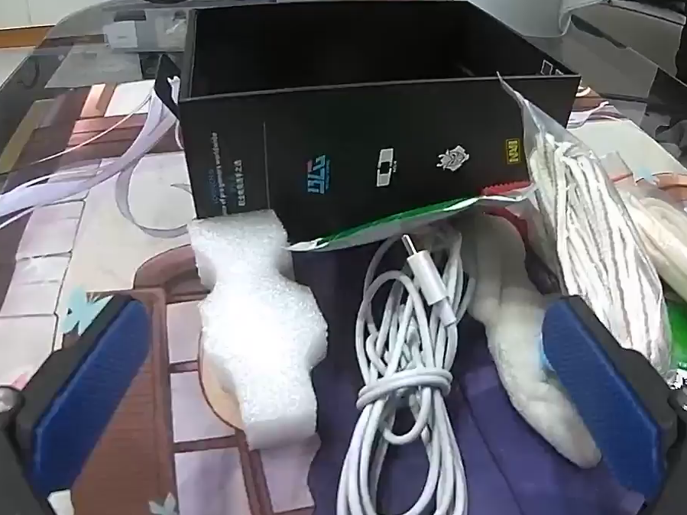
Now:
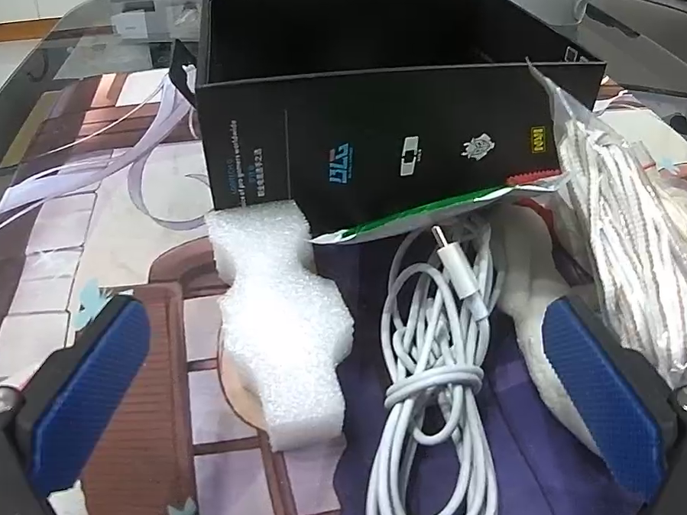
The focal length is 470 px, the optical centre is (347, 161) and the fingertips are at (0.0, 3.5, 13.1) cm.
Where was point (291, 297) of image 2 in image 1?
[268, 302]
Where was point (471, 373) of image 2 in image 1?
[440, 376]
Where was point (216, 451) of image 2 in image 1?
[195, 449]
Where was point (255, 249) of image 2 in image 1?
[235, 256]
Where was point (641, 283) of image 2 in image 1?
[606, 290]
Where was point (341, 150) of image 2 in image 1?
[319, 162]
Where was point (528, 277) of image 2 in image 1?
[498, 285]
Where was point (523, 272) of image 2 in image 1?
[493, 279]
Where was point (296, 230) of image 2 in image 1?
[274, 238]
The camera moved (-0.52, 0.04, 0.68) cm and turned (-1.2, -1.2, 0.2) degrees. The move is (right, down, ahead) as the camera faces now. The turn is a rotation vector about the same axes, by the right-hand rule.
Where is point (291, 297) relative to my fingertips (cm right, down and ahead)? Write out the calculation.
Same point in image 1: (268, 302)
Lens distortion: too large to triangulate
Depth ≈ 14.6 cm
Right of the camera = (x - centre x) · depth / focal length = (291 - 347) · 14.6 / 470 = -1.7 cm
Down from the camera = (y - centre y) · depth / focal length = (297 - 161) · 14.6 / 470 = 4.2 cm
Offset = (right, down, depth) - fingertips = (-1.7, 4.2, 14.6) - (0.0, 3.5, 13.1) = (-1.7, 0.7, 1.5) cm
If I closed now, would that point be between the fingertips? maybe
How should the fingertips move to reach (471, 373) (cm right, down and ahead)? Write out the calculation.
Same point in image 1: (440, 376)
Lens distortion: too large to triangulate
Depth ≈ 12.3 cm
Right of the camera ≈ 3.6 cm
Down from the camera ≈ 6.1 cm
Offset = (right, down, depth) - fingertips = (3.6, 6.1, 12.3) - (0.0, 3.5, 13.1) = (3.6, 2.6, -0.8) cm
If I closed now, would that point be between the fingertips? no
